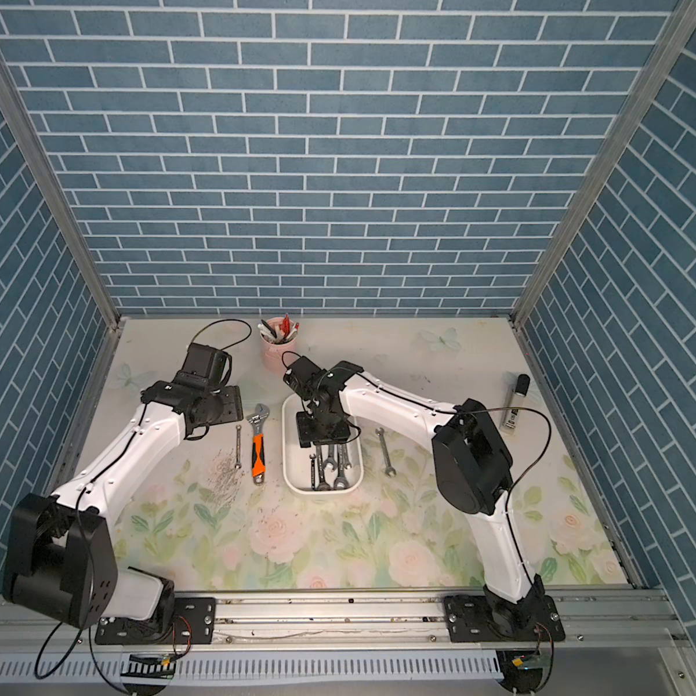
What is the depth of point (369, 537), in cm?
84.8
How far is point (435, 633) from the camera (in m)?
0.744
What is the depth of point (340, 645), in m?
0.737
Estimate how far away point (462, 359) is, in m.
1.152
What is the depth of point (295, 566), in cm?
81.4
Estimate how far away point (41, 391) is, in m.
0.925
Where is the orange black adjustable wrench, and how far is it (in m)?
(261, 412), 1.017 m
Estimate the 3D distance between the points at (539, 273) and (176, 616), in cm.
115.5
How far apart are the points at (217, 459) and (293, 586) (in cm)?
30.5
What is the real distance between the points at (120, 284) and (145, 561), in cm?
71.8
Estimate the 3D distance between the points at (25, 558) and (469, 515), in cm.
51.6
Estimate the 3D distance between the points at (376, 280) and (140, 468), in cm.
84.3
